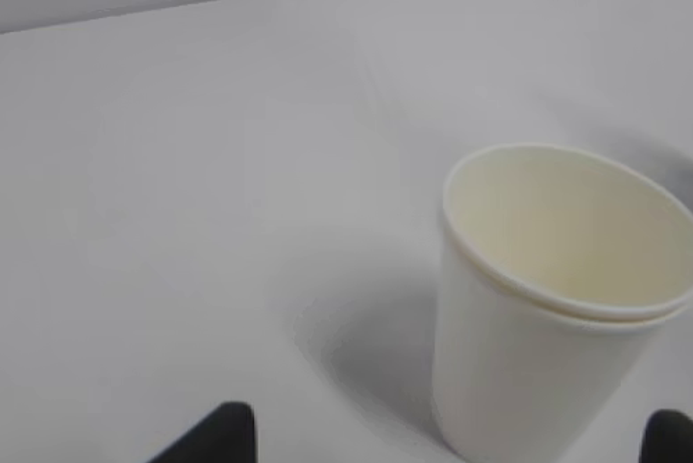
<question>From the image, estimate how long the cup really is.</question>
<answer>Around 9.5 cm</answer>
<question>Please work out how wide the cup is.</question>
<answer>Around 6.2 cm</answer>
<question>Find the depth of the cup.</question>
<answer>Around 22.0 cm</answer>
